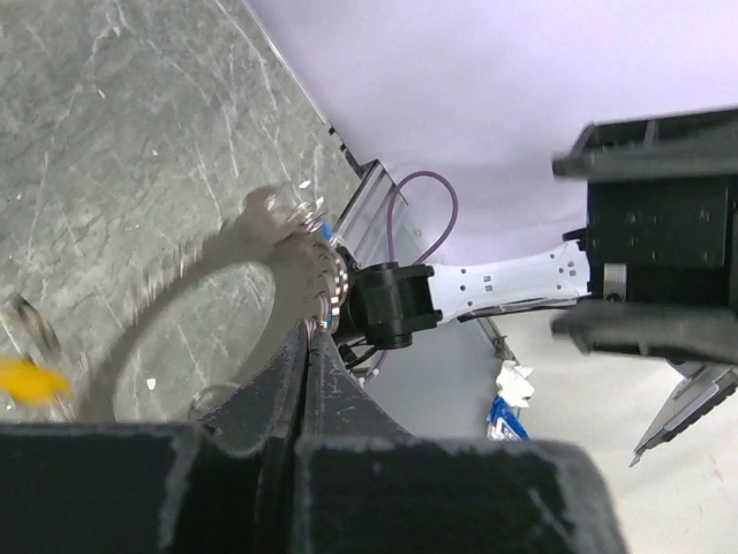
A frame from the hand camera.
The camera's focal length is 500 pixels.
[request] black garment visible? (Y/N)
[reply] N.
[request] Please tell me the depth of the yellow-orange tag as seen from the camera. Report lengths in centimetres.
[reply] 33.9 centimetres, roughly.
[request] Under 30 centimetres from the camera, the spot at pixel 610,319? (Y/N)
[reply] Y.
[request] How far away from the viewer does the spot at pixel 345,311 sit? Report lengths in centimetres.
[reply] It's roughly 54.2 centimetres from the lens.
